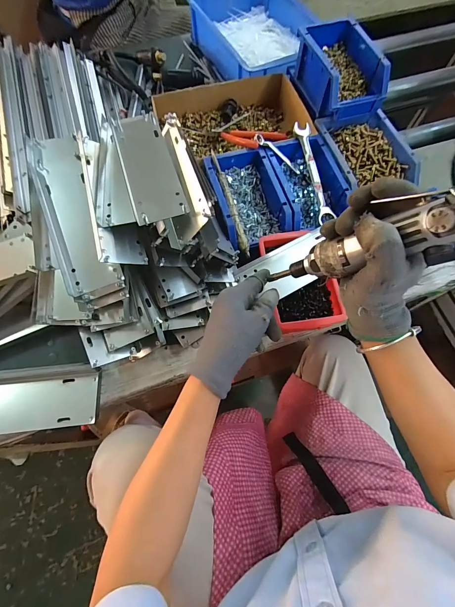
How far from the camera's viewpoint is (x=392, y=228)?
0.23 meters

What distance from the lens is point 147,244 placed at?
397 mm

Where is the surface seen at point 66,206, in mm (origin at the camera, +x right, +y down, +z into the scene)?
(-203, -121, 372)

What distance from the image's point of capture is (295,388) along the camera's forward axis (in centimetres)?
67.5

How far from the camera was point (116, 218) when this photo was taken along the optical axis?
36.7cm

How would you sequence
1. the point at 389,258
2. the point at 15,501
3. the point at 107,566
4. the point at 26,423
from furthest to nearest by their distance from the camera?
the point at 15,501 → the point at 26,423 → the point at 107,566 → the point at 389,258

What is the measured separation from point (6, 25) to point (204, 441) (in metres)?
1.78

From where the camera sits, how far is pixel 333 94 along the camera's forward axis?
46.6 centimetres

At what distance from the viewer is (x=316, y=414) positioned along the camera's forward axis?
56.1cm

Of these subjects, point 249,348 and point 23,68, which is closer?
point 249,348

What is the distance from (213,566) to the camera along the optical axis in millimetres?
350

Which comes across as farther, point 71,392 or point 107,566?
point 71,392

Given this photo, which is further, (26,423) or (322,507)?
(322,507)

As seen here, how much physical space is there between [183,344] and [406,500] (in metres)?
0.41

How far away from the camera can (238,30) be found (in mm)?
646

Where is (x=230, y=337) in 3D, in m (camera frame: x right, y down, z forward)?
(0.003, 0.036, 0.311)

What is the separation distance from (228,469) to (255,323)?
9.94 inches

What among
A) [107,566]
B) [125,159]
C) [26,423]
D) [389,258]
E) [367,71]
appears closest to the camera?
[389,258]

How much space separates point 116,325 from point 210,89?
18.77 inches

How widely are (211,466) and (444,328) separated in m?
0.48

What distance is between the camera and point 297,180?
50.3cm

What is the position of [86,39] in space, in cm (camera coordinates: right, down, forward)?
(-45.2, -84.9, 95.2)

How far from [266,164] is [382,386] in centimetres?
36.1
